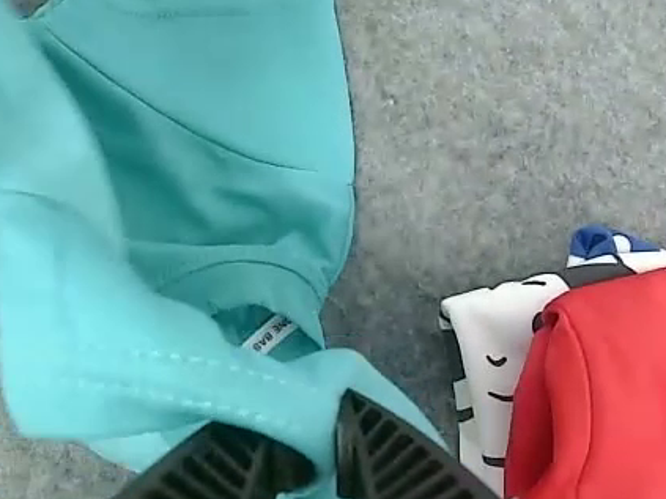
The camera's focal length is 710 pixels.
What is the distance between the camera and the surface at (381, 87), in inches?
13.0 in
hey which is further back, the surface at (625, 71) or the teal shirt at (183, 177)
The surface at (625, 71)
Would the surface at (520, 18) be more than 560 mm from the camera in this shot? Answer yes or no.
No
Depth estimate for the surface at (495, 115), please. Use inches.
13.3 in
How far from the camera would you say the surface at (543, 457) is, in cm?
23.6 cm
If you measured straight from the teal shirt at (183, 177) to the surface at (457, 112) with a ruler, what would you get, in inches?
5.2 in
